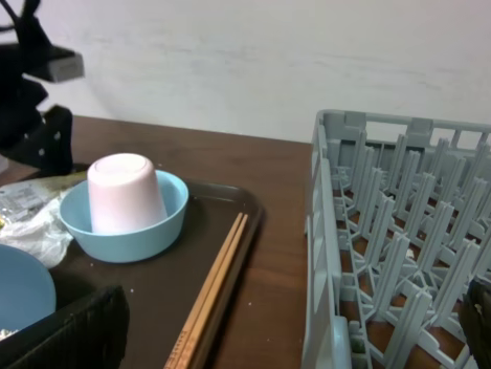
To get my fingers lined up with the small light blue bowl at 4,281, which way and how far do I move sideways? Round it. Reply in plain English.
22 centimetres left, roughly.
How far is the small light blue bowl at 4,281 beyond where the jaws currently end, along the gripper axis? Round it. Reply in plain English.
The small light blue bowl at 4,281 is 14 centimetres ahead.
